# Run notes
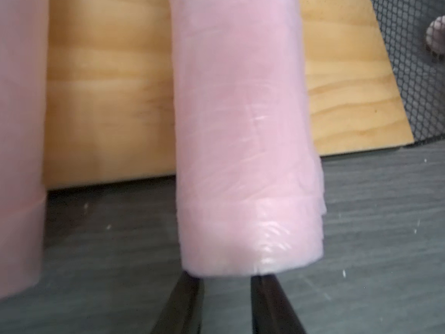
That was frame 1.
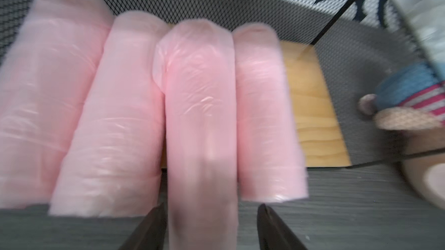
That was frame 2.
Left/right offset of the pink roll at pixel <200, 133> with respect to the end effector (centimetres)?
Left by 0.5 cm.

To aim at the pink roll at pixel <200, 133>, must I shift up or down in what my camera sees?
Up.

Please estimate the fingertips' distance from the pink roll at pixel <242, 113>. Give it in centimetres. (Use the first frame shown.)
5.9 cm.

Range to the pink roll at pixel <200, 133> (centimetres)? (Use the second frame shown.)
9.8 cm.

